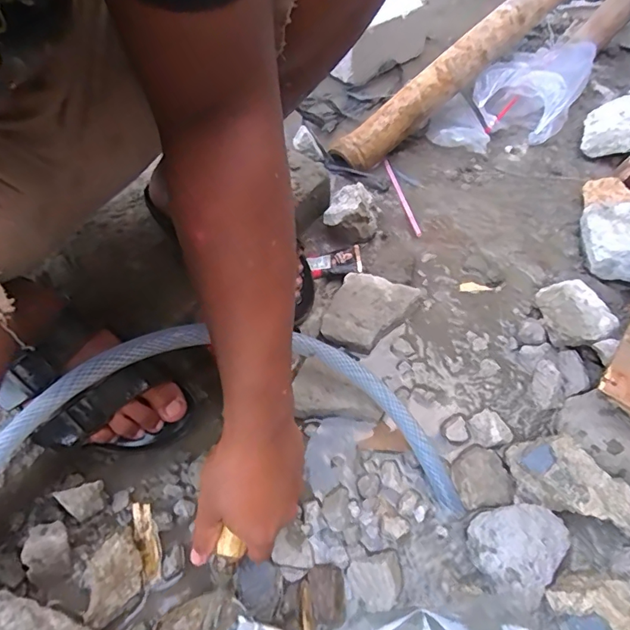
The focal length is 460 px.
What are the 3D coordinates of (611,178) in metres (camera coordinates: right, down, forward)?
(0.447, -0.206, 0.677)

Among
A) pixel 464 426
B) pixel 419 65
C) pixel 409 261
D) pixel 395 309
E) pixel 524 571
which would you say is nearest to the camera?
pixel 524 571

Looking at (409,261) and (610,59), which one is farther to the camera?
(610,59)

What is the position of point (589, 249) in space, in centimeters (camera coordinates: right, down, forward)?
(35.8, -8.5, 58.8)

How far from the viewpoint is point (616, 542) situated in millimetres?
426

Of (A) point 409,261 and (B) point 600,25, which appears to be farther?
(B) point 600,25

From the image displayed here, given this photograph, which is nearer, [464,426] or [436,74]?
[464,426]

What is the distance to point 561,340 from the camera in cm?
51.1

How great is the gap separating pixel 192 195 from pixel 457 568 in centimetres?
39.2

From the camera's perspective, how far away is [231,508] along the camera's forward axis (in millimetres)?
340

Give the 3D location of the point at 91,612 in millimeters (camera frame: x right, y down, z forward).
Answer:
(-185, 247, 397)

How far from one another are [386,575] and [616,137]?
0.716 meters

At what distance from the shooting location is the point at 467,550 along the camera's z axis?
425 mm

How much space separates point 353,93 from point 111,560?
0.813 metres

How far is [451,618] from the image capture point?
1.240 ft

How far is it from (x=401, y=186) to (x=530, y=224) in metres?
0.201

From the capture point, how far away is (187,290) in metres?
0.521

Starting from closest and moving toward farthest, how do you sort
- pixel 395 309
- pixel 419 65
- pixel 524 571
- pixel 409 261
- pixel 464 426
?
1. pixel 524 571
2. pixel 464 426
3. pixel 395 309
4. pixel 409 261
5. pixel 419 65

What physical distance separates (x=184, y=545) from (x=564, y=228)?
629 mm

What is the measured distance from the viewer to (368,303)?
1.805ft

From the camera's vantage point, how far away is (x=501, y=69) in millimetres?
778

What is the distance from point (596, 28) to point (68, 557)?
49.15 inches

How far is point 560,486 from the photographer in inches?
16.57
